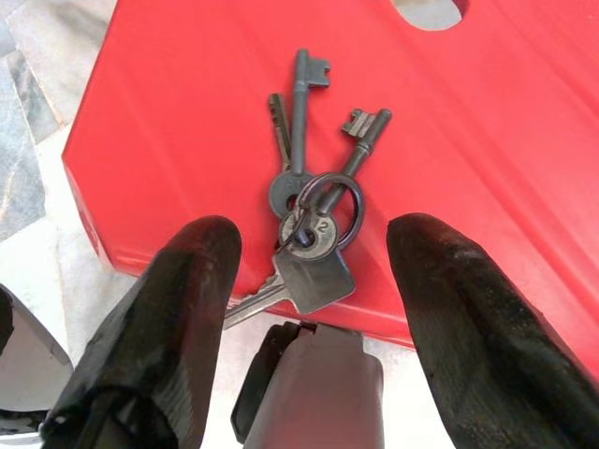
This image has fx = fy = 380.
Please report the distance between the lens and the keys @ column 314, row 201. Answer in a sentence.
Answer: As far as I can tell, the keys @ column 314, row 201 are 10.5 cm from the camera.
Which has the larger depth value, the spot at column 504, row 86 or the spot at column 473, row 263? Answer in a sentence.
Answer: Depth comparison of the spot at column 504, row 86 and the spot at column 473, row 263: the farther is the spot at column 504, row 86.
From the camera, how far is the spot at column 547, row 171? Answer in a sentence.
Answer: The range from the camera to the spot at column 547, row 171 is 13.1 cm.
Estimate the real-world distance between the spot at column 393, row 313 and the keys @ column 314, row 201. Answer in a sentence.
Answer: The direct distance between the spot at column 393, row 313 and the keys @ column 314, row 201 works out to 4.9 cm.
